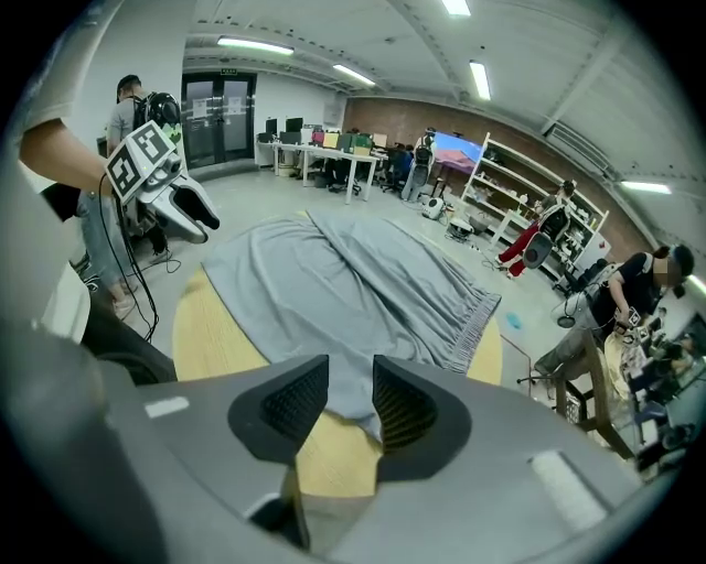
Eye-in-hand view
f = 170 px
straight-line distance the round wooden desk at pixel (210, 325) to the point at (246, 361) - 8 centimetres.
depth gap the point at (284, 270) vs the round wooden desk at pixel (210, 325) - 10 centimetres.
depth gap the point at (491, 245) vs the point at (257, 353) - 224 centimetres.
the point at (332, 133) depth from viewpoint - 205 centimetres.
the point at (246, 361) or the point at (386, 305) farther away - The point at (386, 305).
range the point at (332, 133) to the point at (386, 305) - 284 centimetres.
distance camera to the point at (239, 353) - 16 centimetres.
